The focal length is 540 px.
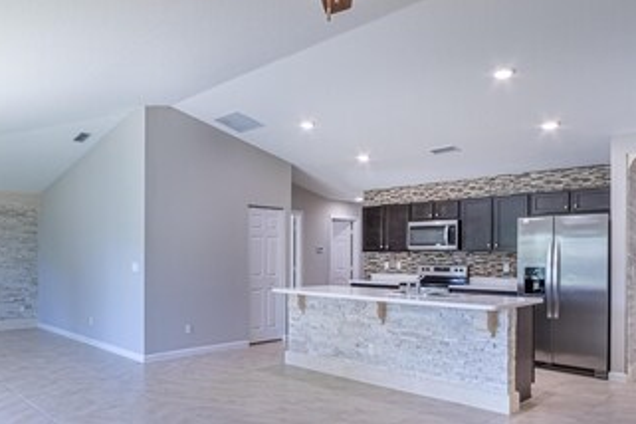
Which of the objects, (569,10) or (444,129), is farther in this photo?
(444,129)

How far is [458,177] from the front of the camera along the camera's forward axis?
756 cm

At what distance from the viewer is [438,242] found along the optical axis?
783cm

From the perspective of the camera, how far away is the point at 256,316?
7357 millimetres

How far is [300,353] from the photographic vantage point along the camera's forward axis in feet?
19.4

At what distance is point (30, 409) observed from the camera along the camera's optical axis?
157 inches

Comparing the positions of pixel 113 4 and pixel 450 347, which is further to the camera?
pixel 450 347

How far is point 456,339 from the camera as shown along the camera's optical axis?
4748 millimetres

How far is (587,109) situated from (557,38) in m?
1.37

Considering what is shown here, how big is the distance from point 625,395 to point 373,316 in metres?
2.31

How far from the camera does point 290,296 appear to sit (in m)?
6.05

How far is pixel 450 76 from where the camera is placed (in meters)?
4.91

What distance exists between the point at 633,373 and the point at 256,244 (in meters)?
4.50

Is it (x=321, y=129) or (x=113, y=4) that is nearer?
(x=113, y=4)

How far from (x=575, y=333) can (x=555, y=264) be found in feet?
2.49

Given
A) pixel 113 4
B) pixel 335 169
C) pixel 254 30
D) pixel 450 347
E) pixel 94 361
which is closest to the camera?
pixel 113 4

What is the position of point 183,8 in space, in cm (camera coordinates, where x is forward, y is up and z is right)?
(320, 118, -81)

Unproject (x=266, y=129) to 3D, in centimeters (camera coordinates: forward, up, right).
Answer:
(665, 98, -68)

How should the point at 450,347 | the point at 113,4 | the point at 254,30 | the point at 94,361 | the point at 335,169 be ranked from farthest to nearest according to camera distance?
the point at 335,169 → the point at 94,361 → the point at 450,347 → the point at 254,30 → the point at 113,4

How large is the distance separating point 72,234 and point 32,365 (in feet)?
8.35

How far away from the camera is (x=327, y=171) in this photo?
7.94m

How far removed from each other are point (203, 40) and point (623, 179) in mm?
4384

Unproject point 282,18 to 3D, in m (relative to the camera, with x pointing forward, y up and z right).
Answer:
(3.64, 1.24, -0.26)
